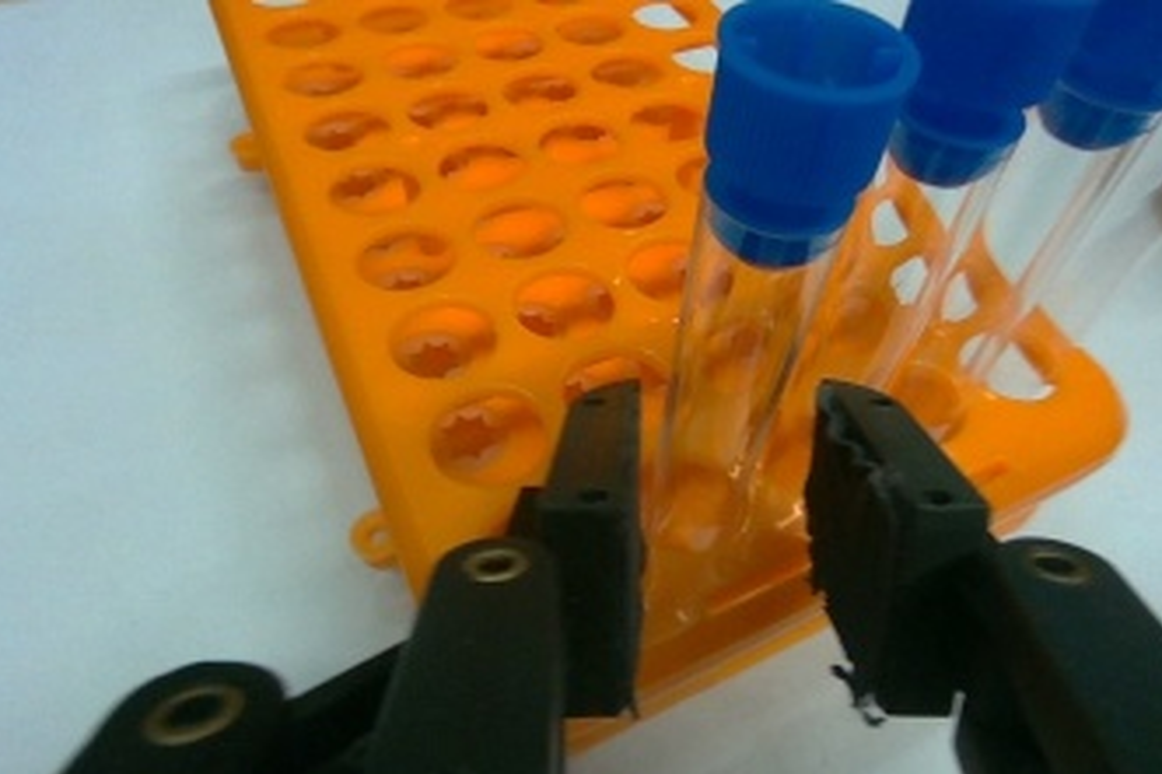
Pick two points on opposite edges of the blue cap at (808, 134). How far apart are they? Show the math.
Physical span ~ 1.3 cm
Endpoints: (708, 123), (885, 144)
Span in pixels = sqrt((885 - 708)**2 + (144 - 123)**2) = 178 px
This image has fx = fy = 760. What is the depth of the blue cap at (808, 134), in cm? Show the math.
Distance = focal length * physical span / span in pixels = 760 * 1.3 / 178 = 5.6 cm
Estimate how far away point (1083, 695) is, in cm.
5.4
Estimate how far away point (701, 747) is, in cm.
14.1
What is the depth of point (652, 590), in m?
0.106
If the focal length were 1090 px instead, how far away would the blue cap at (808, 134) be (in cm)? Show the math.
Distance = focal length * physical span / span in pixels = 1090 * 1.3 / 178 = 8.0 cm
